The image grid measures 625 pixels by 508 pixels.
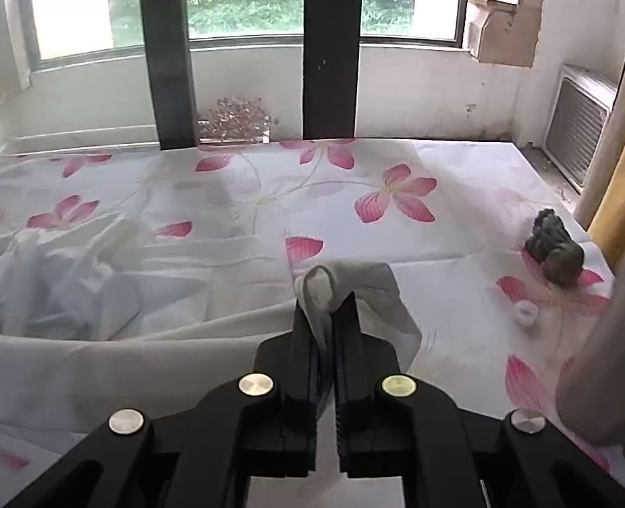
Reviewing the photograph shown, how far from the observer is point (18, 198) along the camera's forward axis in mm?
433

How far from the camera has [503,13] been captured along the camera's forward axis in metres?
1.527

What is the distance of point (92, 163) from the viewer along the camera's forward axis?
19.39 inches

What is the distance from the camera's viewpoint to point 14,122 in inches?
67.12

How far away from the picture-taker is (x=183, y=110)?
572 millimetres

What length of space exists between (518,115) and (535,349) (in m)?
2.069

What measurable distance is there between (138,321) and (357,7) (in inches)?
17.23

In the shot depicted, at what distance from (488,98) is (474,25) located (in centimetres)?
41.3

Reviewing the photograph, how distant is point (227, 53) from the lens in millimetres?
1666

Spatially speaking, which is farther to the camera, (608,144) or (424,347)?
(608,144)

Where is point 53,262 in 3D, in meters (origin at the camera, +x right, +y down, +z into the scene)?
(-0.201, 0.013, 0.279)

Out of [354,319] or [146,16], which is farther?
[146,16]

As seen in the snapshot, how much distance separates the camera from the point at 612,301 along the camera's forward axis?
0.580ft

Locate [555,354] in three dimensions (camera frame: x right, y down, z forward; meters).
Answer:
(0.176, 0.079, 0.262)

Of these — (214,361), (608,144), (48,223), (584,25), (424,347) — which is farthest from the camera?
(584,25)

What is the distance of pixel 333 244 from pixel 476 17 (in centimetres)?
184.1

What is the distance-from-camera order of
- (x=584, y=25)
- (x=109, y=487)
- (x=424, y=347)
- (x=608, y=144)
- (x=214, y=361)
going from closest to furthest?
(x=109, y=487) < (x=214, y=361) < (x=424, y=347) < (x=608, y=144) < (x=584, y=25)

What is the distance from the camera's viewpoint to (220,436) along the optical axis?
0.219ft

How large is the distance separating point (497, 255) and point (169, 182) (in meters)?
0.356

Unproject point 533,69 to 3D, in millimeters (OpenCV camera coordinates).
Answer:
(1128, -906, 1734)

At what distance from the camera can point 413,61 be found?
1.786 meters

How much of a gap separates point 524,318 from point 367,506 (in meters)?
0.183
